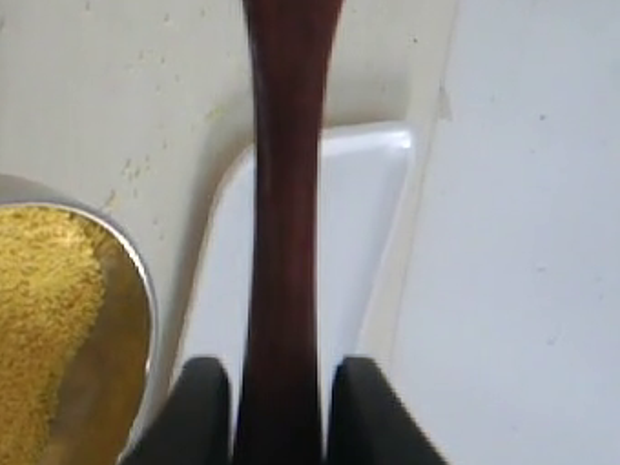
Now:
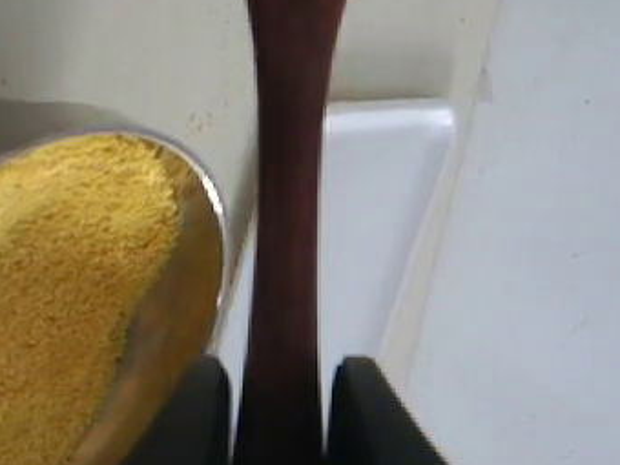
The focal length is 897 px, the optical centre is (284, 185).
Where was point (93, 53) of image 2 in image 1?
[15, 107]
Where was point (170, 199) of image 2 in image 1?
[92, 258]
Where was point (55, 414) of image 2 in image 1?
out of view
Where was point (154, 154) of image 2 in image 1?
[68, 216]
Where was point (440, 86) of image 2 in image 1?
[397, 108]
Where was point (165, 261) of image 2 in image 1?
[94, 319]
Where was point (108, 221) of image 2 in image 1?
[27, 285]
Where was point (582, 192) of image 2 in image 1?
[545, 208]
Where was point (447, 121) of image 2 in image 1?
[406, 142]
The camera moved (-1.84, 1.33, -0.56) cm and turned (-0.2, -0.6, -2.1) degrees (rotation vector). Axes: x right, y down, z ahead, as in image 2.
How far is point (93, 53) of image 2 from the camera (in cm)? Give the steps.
Match in image 1: (15, 107)
Lens distortion: small
Corrected for the turn = (15, 107) rotated by (0.2, 0.6, 2.1) degrees = (28, 94)
Parallax in x = 28 - 93 = -65 px
Pixels from centre = 28 - 284 = -256 px
Depth = (focal length · move right - pixels from centre · move ahead) / parallax = (897 · (-1.84) - (-256) · (-0.56)) / (-65) = (-1650.48 - 143.36) / (-65) = -1793.84 / (-65) = 27.6 cm
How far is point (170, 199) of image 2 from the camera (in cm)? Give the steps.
Match in image 1: (92, 258)
Lens distortion: small
Corrected for the turn = (92, 258) rotated by (0.2, 0.6, 2.1) degrees = (99, 248)
Parallax in x = 99 - 170 = -71 px
Pixels from centre = 99 - 284 = -185 px
Depth = (focal length · move right - pixels from centre · move ahead) / parallax = (897 · (-1.84) - (-185) · (-0.56)) / (-71) = (-1650.48 - 103.6) / (-71) = -1754.08 / (-71) = 24.7 cm
